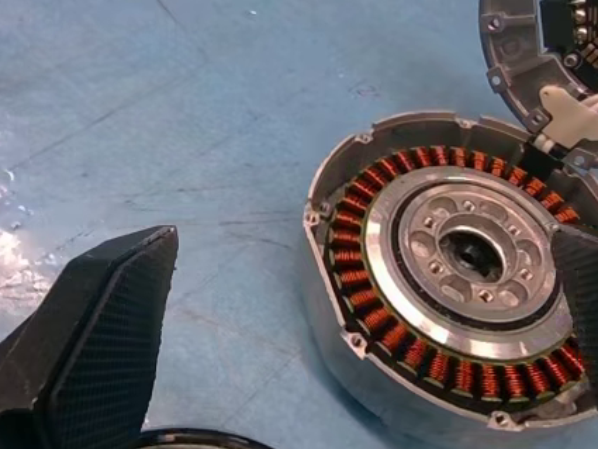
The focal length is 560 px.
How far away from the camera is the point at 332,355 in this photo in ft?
0.454

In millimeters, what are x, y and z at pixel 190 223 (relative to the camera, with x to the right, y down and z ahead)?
(-34, -1, 177)

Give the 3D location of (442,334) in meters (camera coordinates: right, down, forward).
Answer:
(0.035, 0.026, 0.136)

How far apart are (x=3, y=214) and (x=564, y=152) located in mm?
171

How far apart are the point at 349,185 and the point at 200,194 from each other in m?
0.053

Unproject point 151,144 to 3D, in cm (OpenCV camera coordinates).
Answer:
(-5.1, -2.8, 19.1)

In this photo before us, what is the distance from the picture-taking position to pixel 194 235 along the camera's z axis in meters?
0.174

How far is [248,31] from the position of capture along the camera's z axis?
0.232 m

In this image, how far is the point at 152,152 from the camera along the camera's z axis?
0.189 metres

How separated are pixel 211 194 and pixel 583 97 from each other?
0.117m

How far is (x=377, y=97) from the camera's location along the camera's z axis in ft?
0.727

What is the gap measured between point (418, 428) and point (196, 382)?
0.058 meters

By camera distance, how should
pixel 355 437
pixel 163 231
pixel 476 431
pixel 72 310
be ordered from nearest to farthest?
pixel 72 310 < pixel 163 231 < pixel 476 431 < pixel 355 437

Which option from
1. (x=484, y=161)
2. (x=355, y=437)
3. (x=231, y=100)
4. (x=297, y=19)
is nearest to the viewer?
(x=355, y=437)

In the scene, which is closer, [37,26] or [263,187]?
[263,187]

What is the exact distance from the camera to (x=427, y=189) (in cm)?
16.1

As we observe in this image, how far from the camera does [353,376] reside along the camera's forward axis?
0.135 meters

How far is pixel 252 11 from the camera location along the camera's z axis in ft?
0.785

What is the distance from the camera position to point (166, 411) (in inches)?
5.75

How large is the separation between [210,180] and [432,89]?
10.5 centimetres

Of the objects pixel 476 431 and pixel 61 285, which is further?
pixel 476 431

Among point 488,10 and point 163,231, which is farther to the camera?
point 488,10

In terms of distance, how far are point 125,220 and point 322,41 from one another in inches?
4.65
